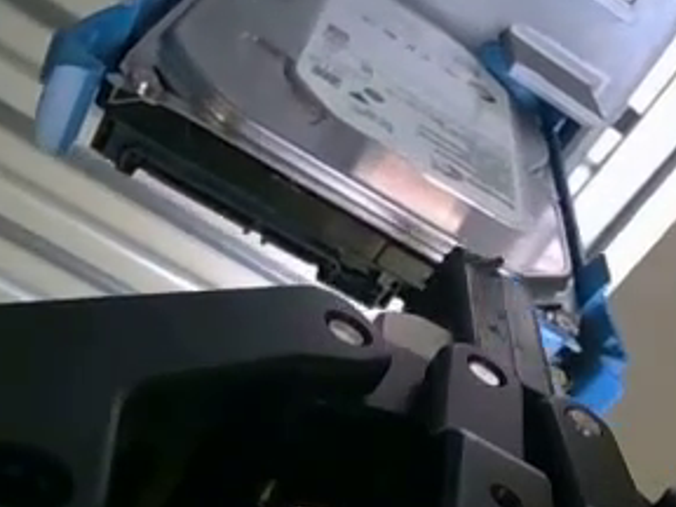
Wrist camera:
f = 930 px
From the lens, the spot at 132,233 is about 0.351 meters away.
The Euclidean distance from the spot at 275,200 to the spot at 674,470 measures 1.342 meters.
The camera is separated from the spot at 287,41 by 0.211 meters.
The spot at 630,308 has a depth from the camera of 1.240 meters.
